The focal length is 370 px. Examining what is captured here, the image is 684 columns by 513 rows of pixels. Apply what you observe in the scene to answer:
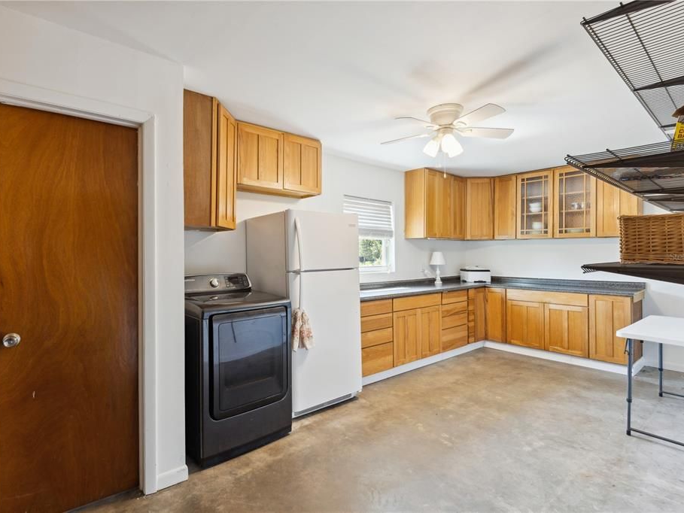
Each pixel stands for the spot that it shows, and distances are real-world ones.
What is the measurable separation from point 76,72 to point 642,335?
380 cm

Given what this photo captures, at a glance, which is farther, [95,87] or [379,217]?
[379,217]

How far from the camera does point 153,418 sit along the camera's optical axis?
2073 mm

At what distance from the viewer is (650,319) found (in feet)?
10.6

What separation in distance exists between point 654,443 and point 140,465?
3348mm

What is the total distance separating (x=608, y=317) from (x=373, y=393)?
2754 mm

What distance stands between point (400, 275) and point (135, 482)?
3694 millimetres

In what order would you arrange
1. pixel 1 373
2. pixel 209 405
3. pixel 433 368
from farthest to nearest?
pixel 433 368
pixel 209 405
pixel 1 373

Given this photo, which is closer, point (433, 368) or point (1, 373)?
point (1, 373)

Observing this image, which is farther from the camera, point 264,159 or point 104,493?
point 264,159

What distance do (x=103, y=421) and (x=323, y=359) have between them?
1595 millimetres

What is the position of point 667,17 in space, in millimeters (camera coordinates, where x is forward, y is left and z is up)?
(1074, -906, 668)

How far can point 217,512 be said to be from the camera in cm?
191

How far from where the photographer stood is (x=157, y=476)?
2082mm

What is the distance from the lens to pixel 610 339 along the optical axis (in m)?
4.16

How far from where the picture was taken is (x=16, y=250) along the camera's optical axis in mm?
1759

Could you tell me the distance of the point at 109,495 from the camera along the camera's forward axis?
2.01m

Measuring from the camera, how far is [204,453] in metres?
2.29

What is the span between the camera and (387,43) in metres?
1.98

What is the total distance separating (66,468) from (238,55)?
242cm

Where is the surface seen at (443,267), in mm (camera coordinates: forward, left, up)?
(5676, -1529, -165)

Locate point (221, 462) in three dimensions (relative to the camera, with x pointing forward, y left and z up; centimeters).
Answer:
(238, 78, -134)

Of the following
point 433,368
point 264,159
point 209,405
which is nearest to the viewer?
point 209,405
